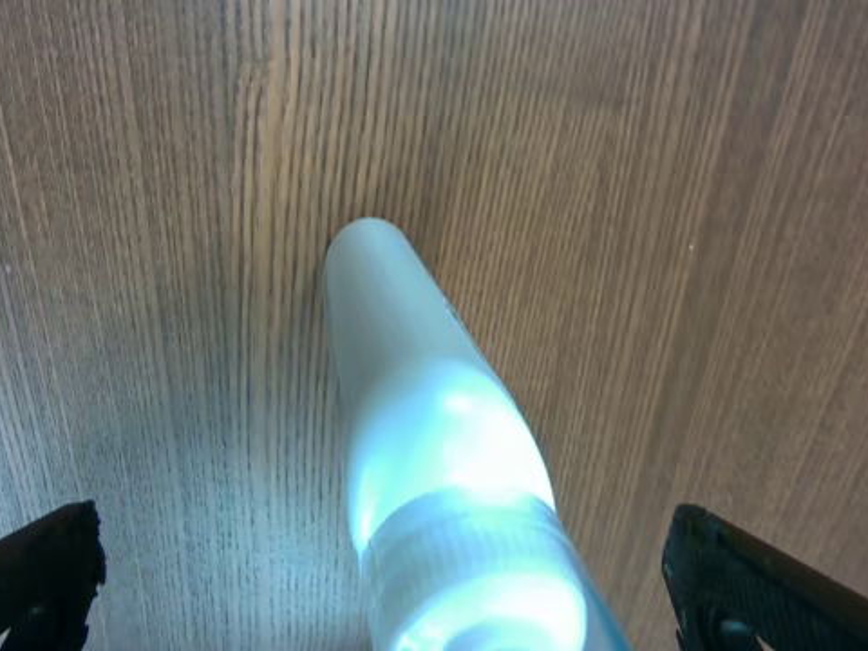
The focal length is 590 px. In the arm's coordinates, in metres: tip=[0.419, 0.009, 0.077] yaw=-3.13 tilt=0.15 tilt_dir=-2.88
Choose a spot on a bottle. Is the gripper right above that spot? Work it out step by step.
Bottle: pixel (476, 581)
Where the gripper would land: (338, 314)
Gap right in the picture ≈ 0.008 m
Gap up in the picture ≈ 0.015 m (as if seen from straight overhead; perspective puts the point's pixel below the landing spot)
Picture right, in the arm's axes = (cos(yaw), sin(yaw)) = (cos(-3.13), sin(-3.13)) = (-1.000, -0.012)
Picture up, in the arm's axes = (-sin(yaw), cos(yaw)) = (0.012, -1.000)
Move = gap right × picture right + gap up × picture up = 0.008 × (-1.000, -0.012) + 0.015 × (0.012, -1.000) = (-0.008, -0.015) m
Goal = tip + move = (0.419, 0.009) + (-0.008, -0.015) = (0.411, -0.006) m
Length of the move = √((-0.008)² + (-0.015)²) = 0.017 m
Lined up (within 0.02 m)? 0.017 < 0.02, so yes
